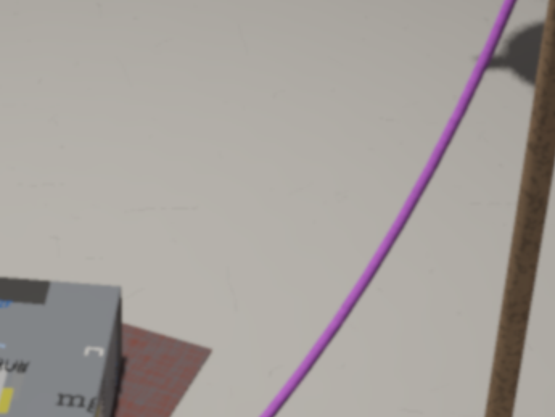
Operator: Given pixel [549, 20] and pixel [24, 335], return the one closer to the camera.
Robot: pixel [549, 20]
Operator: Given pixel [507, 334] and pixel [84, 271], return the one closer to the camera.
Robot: pixel [507, 334]
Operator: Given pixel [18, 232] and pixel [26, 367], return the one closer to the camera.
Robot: pixel [26, 367]
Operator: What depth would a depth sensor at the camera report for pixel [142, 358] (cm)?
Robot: approx. 99.0 cm
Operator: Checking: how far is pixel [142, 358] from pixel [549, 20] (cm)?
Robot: approx. 37.2 cm
